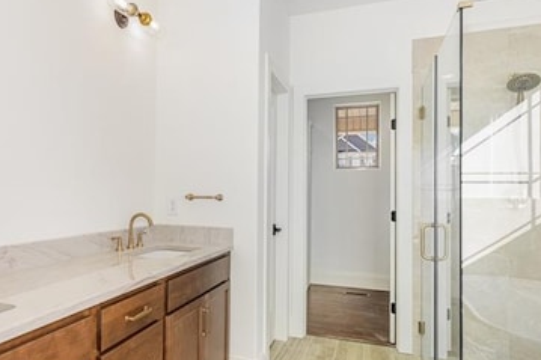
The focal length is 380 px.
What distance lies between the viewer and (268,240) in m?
2.79

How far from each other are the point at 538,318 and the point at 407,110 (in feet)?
5.40

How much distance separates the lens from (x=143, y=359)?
1472 millimetres

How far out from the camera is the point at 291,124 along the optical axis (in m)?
3.41

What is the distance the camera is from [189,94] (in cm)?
260

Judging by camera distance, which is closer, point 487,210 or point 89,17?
point 89,17

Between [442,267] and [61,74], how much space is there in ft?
8.53

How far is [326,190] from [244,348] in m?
3.08

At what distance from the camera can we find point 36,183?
5.27 feet

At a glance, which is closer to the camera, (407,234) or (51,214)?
(51,214)

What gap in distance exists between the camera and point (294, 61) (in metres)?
3.54

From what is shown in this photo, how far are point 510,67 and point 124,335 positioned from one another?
113 inches

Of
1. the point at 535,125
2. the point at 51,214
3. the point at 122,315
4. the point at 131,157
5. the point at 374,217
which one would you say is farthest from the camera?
the point at 374,217

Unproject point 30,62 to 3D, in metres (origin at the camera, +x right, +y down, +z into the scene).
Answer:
(-1.10, -0.54, 1.58)

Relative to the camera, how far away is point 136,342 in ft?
4.65

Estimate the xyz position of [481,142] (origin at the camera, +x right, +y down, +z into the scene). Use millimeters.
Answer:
(1246, -224, 2612)

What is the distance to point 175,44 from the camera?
2.64 metres

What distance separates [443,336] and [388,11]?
2.52 meters

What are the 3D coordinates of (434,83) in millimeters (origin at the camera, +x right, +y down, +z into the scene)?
(1099, -667, 2933)

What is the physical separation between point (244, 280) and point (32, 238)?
134 cm

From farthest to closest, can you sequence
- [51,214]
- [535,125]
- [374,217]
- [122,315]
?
1. [374,217]
2. [535,125]
3. [51,214]
4. [122,315]

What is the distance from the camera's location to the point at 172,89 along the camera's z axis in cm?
262
